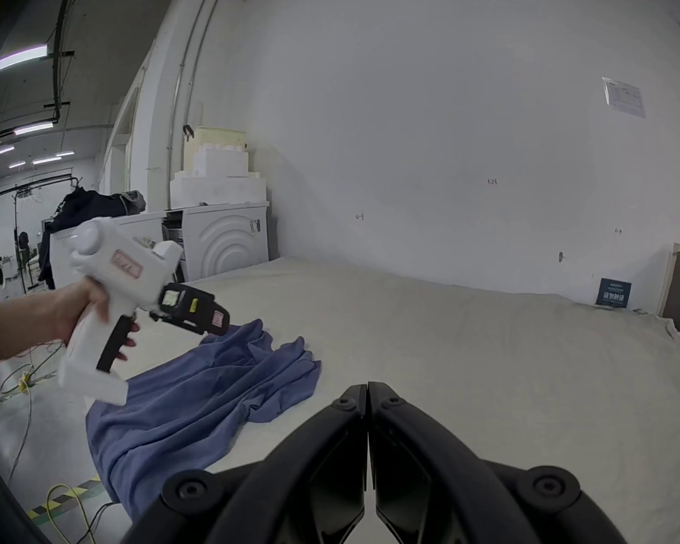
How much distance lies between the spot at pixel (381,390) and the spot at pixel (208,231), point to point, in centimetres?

~131.3 cm

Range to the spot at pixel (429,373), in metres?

~0.449 m

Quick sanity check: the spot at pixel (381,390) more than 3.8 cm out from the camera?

Yes

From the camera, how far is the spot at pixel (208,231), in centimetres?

~118.1 cm

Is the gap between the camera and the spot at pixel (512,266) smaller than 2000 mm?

Yes

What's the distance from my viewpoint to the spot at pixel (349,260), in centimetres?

~137.8 cm

